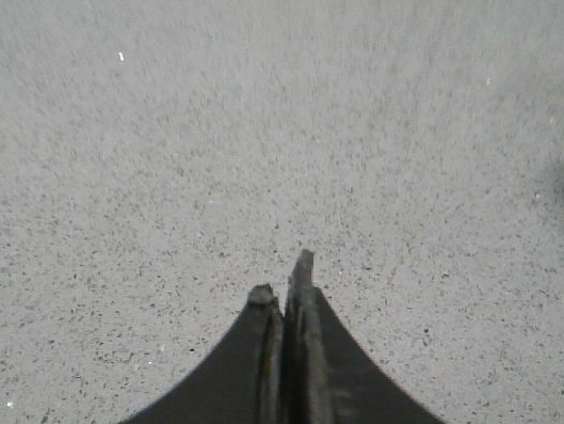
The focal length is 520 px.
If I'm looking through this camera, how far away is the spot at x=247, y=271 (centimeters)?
roughly 31.8 cm
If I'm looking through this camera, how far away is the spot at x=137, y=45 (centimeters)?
roughly 49.2 cm
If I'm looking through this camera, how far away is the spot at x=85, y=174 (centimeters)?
roughly 37.5 cm
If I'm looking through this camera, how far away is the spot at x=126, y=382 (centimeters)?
roughly 27.2 cm
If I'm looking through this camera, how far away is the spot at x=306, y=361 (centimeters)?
roughly 8.9 cm
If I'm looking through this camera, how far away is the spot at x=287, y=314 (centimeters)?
roughly 12.1 cm
